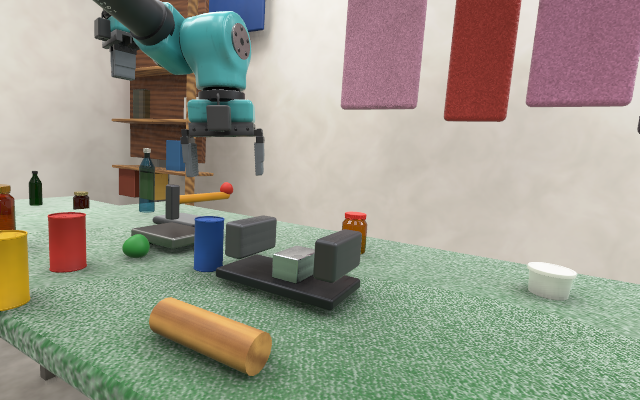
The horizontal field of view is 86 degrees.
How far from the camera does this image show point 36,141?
368.7 cm

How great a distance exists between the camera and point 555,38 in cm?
137.3

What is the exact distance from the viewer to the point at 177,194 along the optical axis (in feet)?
3.199

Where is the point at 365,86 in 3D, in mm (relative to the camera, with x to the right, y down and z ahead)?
(240, -598, 1794)

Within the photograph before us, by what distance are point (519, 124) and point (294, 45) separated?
2252 millimetres

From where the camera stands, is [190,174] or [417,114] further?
[417,114]

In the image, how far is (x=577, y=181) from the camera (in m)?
2.493

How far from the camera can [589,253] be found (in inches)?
98.13

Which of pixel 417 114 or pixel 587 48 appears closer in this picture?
pixel 587 48

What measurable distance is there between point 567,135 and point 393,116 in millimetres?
1324

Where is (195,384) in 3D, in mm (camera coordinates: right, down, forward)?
(-150, 222, 410)

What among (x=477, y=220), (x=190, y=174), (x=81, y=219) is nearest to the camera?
(x=190, y=174)

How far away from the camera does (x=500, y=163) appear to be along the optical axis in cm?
271.8

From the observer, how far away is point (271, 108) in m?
3.717

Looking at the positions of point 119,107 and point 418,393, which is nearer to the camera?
point 418,393

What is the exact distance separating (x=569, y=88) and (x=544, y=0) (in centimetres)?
37.4

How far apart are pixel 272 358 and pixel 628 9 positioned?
67.55 inches

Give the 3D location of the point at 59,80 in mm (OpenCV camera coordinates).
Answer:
(-2911, -1335, 3807)

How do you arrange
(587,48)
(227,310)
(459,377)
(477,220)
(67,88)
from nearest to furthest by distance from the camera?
(459,377) < (227,310) < (587,48) < (477,220) < (67,88)

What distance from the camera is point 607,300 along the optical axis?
2.546ft

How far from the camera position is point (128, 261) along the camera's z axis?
32.50 inches

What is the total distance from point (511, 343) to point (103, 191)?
4.920m

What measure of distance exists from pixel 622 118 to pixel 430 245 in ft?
5.300
